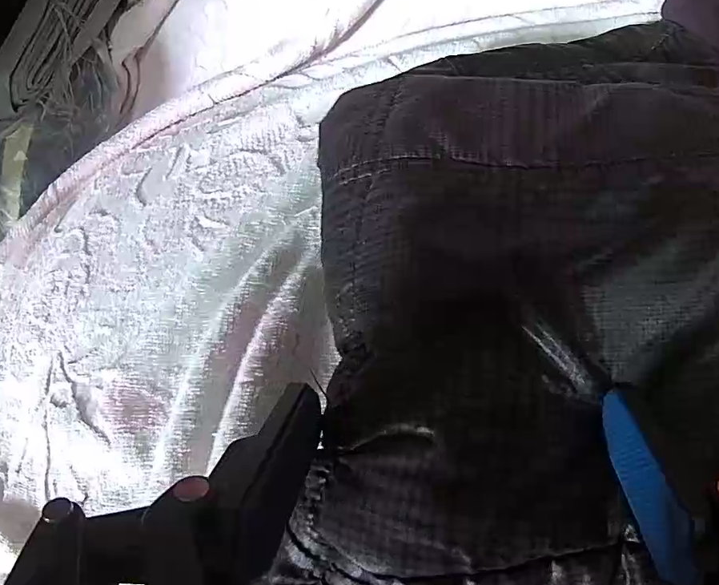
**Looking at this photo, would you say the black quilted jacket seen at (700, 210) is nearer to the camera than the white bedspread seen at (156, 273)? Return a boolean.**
true

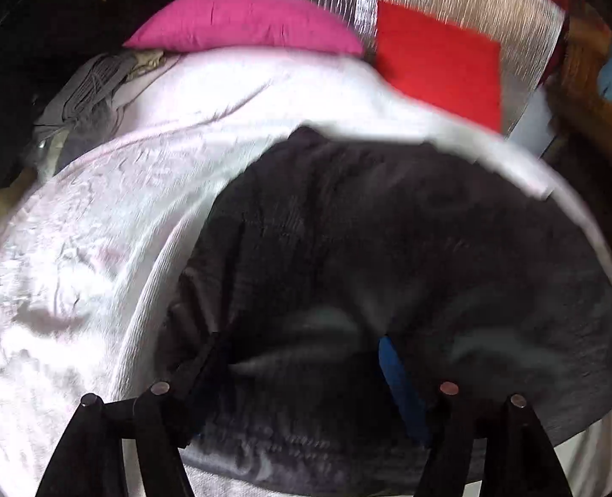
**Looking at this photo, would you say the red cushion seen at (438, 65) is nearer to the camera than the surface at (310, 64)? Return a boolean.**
false

